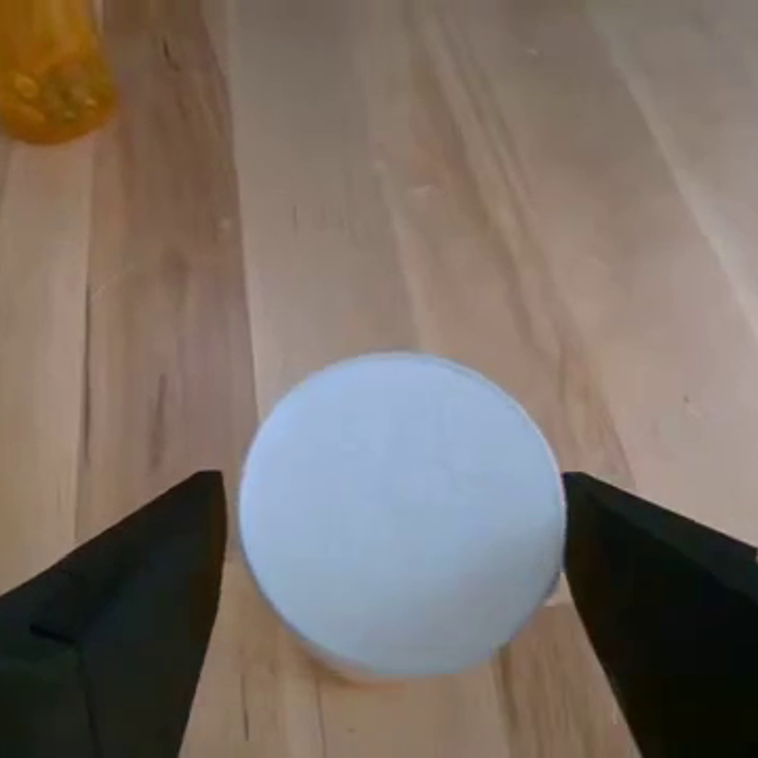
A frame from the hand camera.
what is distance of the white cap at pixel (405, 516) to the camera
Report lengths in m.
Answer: About 0.09 m from the camera.
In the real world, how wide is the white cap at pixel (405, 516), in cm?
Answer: 4 cm, roughly.
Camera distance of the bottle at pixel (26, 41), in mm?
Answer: 183 mm from the camera.
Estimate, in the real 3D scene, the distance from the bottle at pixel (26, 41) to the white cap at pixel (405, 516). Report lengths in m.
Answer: It's about 0.17 m.
